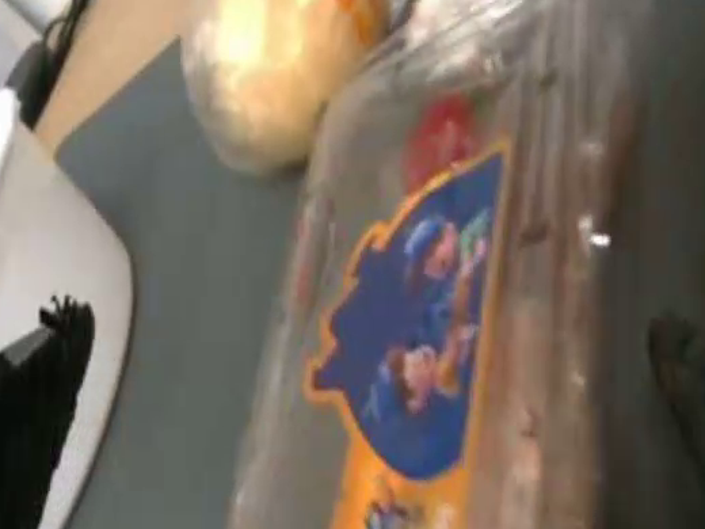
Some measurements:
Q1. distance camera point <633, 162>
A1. 18.4 cm

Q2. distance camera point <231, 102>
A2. 26.9 cm

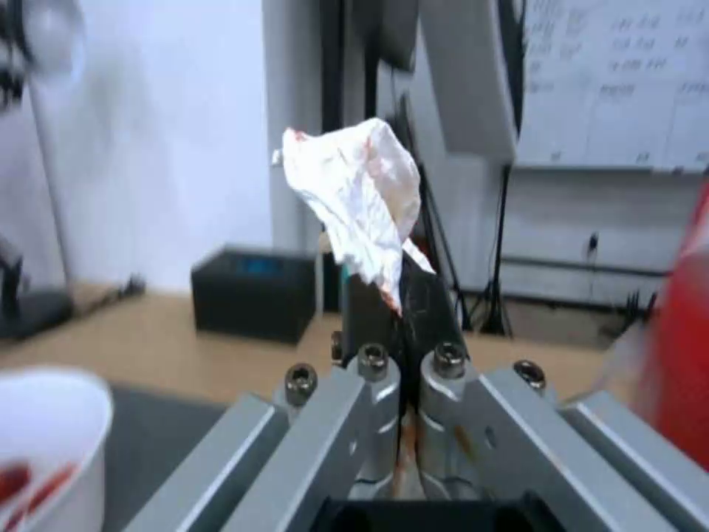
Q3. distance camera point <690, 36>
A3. 224.6 cm

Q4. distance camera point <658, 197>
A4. 261.3 cm

